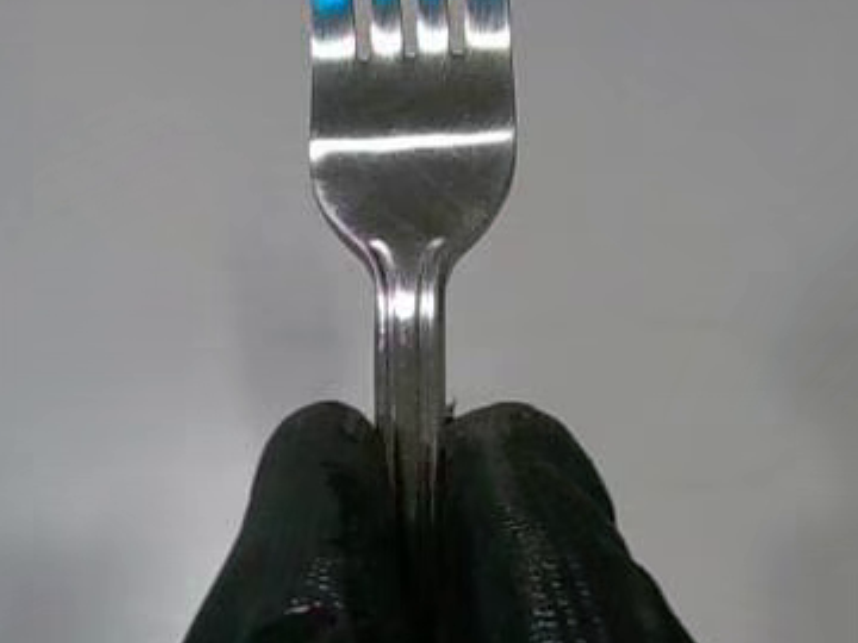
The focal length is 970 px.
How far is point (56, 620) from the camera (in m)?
0.188
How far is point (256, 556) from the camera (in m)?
0.073
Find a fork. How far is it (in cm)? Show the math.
Location: (411, 148)
Edges: (325, 216), (494, 216)
Size in the image = 494 − 325 = 169 px
Real size ≈ 1.9 cm
Depth = focal length × real size ÷ size in the image = 970 × 1.9 ÷ 169 = 10.9 cm
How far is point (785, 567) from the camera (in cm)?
17.2
